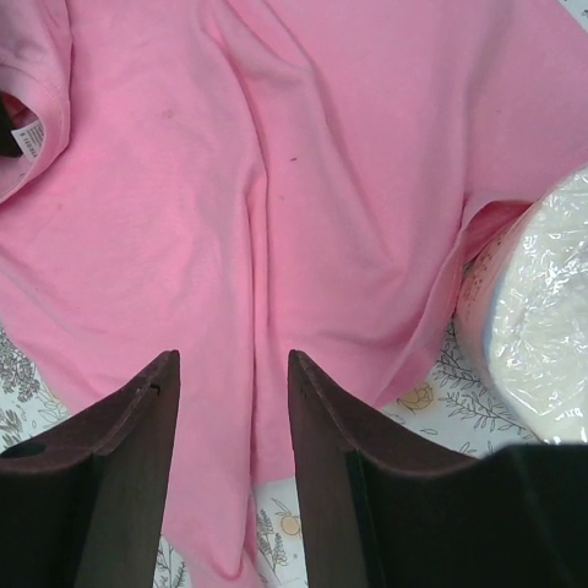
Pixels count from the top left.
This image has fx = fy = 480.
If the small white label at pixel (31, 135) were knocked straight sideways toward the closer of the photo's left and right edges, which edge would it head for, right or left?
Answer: left
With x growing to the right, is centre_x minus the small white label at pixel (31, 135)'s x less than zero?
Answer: no
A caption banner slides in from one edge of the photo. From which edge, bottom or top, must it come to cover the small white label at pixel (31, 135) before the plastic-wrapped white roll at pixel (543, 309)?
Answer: top
